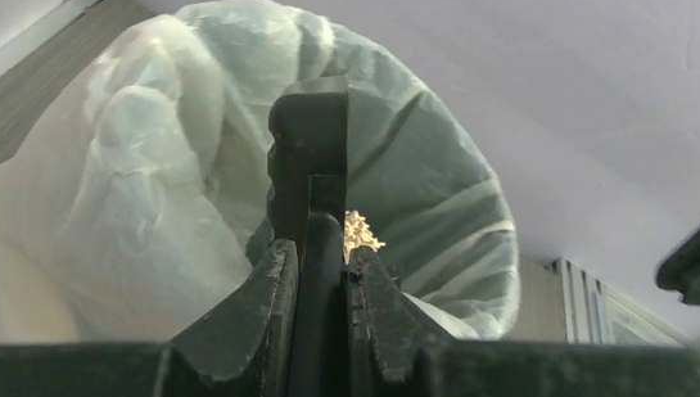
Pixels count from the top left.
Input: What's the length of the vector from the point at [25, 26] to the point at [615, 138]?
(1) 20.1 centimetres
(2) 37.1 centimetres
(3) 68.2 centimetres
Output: (3)
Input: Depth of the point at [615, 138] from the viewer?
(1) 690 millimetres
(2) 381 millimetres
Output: (1)
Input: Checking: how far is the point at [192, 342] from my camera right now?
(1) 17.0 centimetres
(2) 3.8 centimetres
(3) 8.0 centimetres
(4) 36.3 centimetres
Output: (3)
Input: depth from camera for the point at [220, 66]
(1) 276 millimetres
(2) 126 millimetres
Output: (1)
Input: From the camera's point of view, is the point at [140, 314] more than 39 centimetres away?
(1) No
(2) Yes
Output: (1)
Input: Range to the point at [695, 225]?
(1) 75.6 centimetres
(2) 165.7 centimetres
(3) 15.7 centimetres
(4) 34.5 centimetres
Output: (1)
